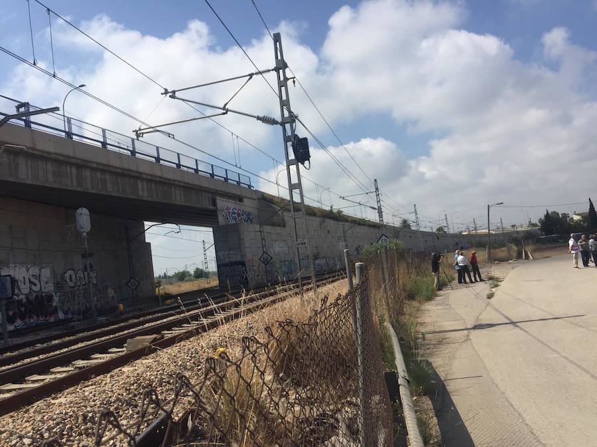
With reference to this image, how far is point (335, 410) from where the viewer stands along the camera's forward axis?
3.29 metres

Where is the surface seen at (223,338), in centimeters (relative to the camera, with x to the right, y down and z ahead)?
(-81, 124, 522)

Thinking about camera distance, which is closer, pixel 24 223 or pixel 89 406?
pixel 89 406

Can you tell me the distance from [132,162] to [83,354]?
16.4 meters

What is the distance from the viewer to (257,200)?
4134 centimetres

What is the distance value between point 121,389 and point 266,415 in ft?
13.5

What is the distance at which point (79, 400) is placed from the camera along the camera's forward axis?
5871 mm

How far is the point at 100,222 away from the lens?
29.6m

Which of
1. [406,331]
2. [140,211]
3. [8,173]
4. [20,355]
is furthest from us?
[140,211]

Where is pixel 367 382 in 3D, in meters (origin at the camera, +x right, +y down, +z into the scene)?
(0.51, 1.18, 3.63)

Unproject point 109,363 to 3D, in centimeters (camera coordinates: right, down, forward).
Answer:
(-311, 231, 802)

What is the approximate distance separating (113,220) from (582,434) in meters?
30.4

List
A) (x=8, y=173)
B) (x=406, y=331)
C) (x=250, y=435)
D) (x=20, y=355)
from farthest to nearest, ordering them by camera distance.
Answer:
1. (x=8, y=173)
2. (x=20, y=355)
3. (x=406, y=331)
4. (x=250, y=435)

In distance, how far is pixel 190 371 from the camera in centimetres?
455

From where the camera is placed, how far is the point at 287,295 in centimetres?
759

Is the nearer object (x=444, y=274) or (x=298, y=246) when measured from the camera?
(x=298, y=246)

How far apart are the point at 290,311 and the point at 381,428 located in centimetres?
270

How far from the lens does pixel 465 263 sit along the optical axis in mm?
21844

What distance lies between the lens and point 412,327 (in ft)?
30.2

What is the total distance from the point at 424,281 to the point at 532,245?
46322mm

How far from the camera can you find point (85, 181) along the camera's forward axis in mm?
21750

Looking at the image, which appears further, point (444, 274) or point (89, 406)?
point (444, 274)

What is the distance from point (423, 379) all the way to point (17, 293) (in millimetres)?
19935
